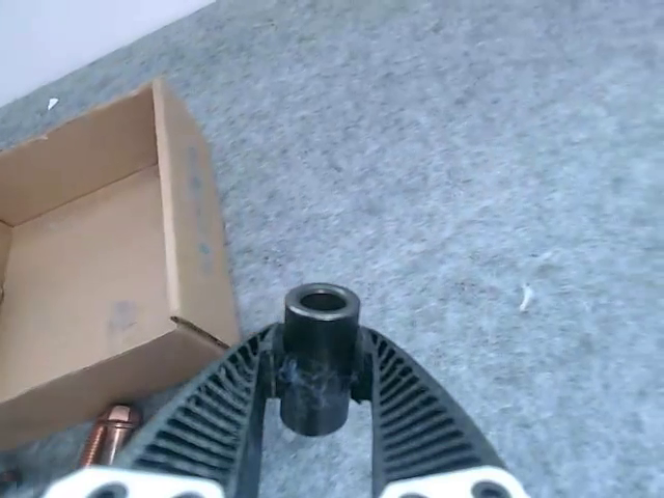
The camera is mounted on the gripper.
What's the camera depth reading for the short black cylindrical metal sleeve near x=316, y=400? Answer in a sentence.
The short black cylindrical metal sleeve near x=316, y=400 sits 11.4 centimetres from the camera.
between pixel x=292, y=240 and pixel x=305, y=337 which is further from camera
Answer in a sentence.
Between pixel x=292, y=240 and pixel x=305, y=337, the greater distance from the camera belongs to pixel x=292, y=240.
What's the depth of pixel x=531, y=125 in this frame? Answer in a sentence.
The distance between the lens and pixel x=531, y=125 is 23.2 centimetres.
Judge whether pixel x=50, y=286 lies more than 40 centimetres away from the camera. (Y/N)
N
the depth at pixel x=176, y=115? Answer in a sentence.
From the lens, pixel x=176, y=115 is about 25.5 centimetres away.
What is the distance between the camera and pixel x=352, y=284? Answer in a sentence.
In this image, the depth of pixel x=352, y=284 is roughly 22.0 centimetres.
